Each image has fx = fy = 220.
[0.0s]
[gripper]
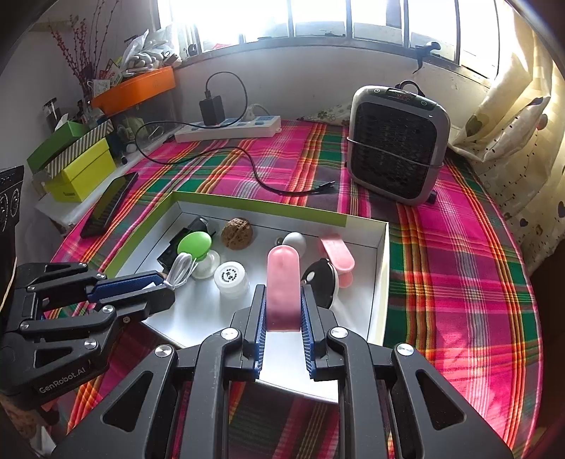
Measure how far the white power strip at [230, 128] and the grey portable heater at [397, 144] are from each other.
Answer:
Best guess: 33.8 centimeters.
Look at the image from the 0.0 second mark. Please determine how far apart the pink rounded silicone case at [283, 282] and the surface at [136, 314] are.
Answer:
Around 8.8 centimeters, point to point.
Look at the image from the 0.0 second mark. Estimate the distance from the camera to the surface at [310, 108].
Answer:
The camera is 47.5 centimeters from the surface at [310, 108].
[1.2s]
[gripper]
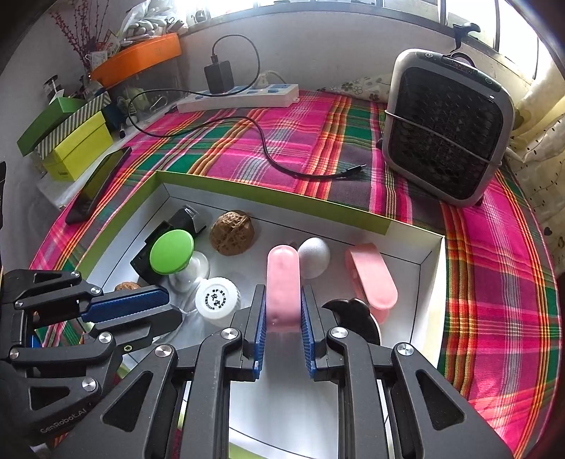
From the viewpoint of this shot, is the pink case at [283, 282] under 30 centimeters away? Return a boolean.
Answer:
True
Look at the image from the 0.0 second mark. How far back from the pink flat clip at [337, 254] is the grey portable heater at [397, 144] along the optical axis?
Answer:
My estimate is 2.6 centimeters.
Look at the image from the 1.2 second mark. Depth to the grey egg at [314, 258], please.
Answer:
It's 12.2 centimeters away.
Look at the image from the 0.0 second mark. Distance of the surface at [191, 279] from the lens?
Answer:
19.1 centimeters, roughly.
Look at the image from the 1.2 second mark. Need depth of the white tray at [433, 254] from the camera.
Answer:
I'd say 11.3 centimeters.
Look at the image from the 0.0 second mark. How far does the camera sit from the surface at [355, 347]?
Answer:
That's 6.9 centimeters.
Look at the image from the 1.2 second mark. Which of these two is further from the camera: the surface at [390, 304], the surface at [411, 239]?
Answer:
The more distant is the surface at [411, 239].
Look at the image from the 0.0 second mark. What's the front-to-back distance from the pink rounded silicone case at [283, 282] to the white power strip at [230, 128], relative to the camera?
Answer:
About 29.6 centimeters.
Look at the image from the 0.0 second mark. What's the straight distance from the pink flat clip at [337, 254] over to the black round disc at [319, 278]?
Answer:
Roughly 2.6 centimeters.
